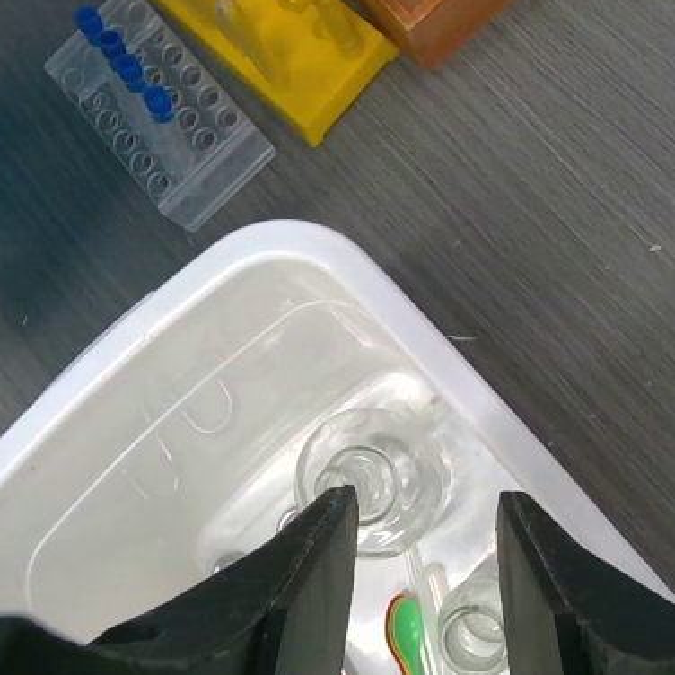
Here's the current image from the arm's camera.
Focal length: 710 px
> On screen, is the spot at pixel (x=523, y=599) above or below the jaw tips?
below
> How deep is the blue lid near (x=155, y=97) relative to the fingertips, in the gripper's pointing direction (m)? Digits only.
0.279
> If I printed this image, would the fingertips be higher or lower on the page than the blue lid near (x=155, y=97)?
lower
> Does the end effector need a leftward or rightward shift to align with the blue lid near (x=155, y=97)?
left
